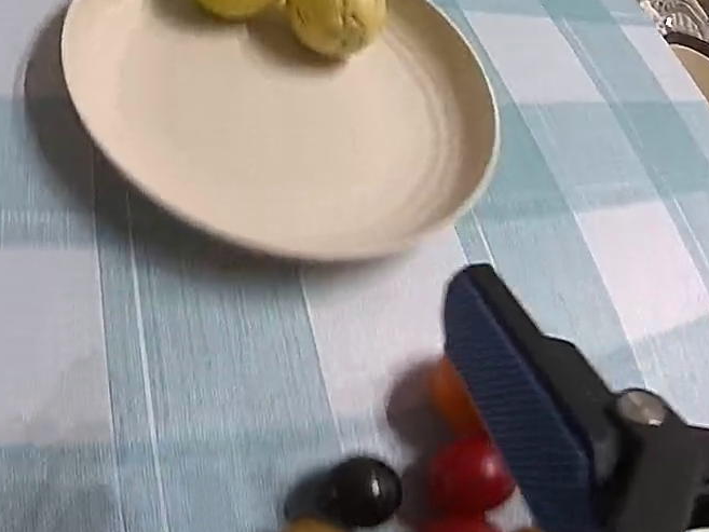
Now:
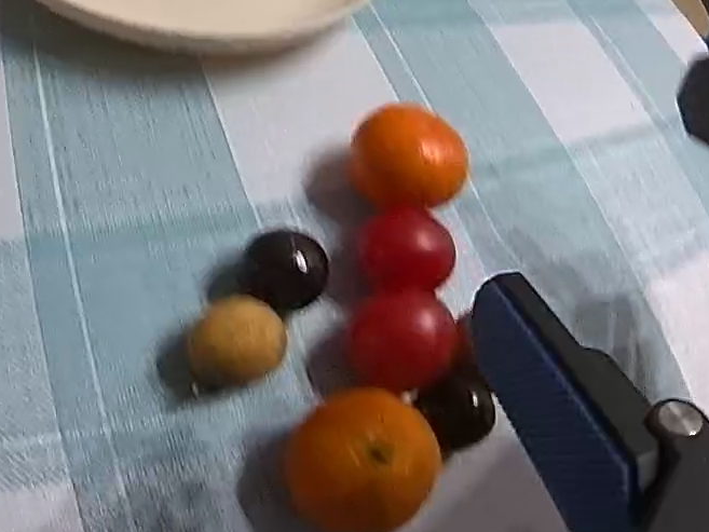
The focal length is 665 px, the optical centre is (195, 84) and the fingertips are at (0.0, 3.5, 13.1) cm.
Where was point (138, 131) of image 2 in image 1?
[230, 337]
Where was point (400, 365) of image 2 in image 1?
out of view
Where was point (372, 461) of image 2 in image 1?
out of view
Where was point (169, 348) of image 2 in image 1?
out of view
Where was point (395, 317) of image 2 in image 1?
out of view
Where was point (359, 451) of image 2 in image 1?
out of view
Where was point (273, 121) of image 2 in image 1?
[364, 335]
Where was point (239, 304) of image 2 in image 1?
[314, 524]
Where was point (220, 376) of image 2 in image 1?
out of view
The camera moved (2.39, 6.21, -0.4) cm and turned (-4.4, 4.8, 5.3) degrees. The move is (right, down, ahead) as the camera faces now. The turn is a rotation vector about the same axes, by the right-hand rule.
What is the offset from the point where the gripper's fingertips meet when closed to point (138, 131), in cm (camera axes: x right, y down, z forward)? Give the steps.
Same point in image 1: (230, 337)
Lens distortion: too large to triangulate
Estimated depth: about 26.5 cm
Right of the camera = (x - centre x) * depth / focal length = (138 - 195) * 26.5 / 665 = -2.3 cm
Down from the camera = (y - centre y) * depth / focal length = (131 - 84) * 26.5 / 665 = 1.9 cm
From the fingertips = (right, down, depth) - fingertips = (-2.3, 1.9, 26.5) - (0.0, 3.5, 13.1) = (-2.3, -1.6, 13.4) cm
If I closed now, would that point be between the fingertips? no
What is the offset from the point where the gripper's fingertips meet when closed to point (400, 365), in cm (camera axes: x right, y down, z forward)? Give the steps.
Same point in image 1: out of view, so can't triangulate
Estimated depth: about 18.8 cm
Right of the camera: about 6.4 cm
Down from the camera: about 8.8 cm
From the fingertips = (right, down, depth) - fingertips = (6.4, 8.8, 18.8) - (0.0, 3.5, 13.1) = (6.4, 5.3, 5.7) cm
If I closed now, would that point be between the fingertips? no
